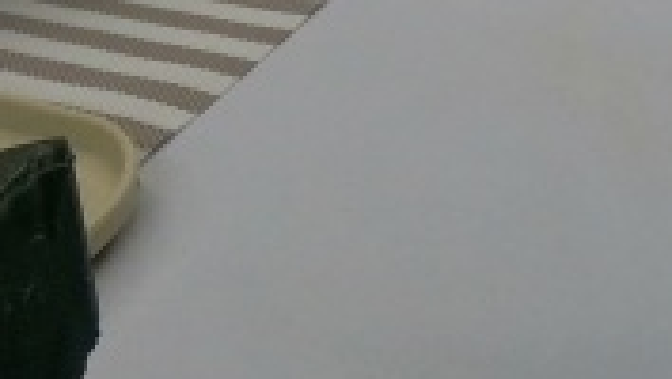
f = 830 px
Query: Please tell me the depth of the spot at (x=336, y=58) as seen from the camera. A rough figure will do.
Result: 28 cm
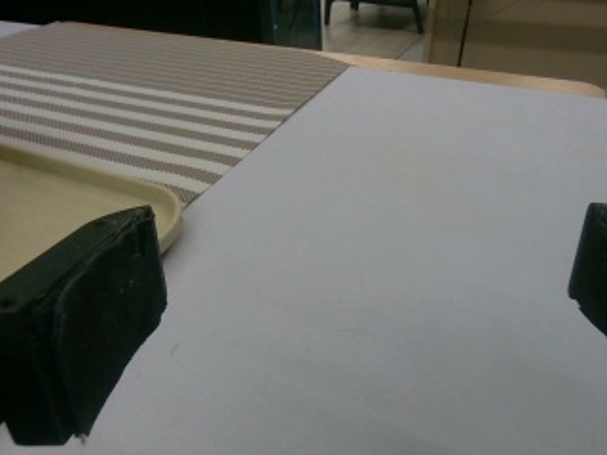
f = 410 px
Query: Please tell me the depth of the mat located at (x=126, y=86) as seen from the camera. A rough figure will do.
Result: 40 cm
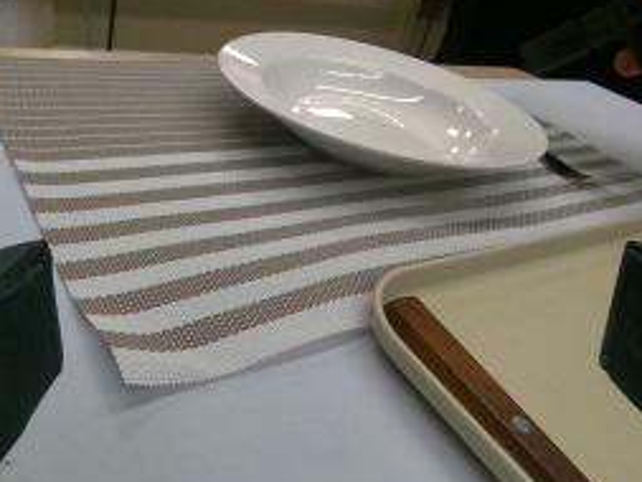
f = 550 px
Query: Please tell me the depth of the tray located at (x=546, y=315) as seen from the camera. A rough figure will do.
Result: 25 cm
